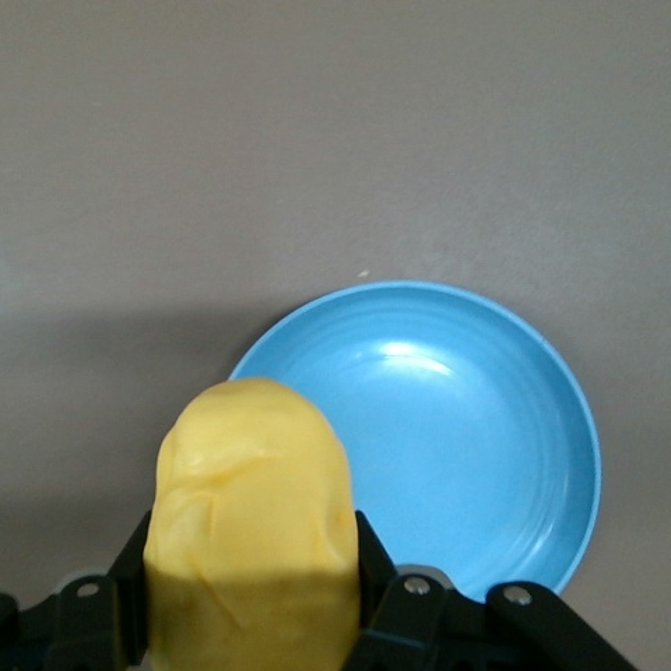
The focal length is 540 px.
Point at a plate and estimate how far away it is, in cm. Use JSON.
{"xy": [464, 435], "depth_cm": 28.0}
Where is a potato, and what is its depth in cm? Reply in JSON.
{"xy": [250, 531], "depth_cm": 12.1}
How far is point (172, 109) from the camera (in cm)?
28.8
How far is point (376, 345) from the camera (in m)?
0.280
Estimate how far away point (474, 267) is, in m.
0.281
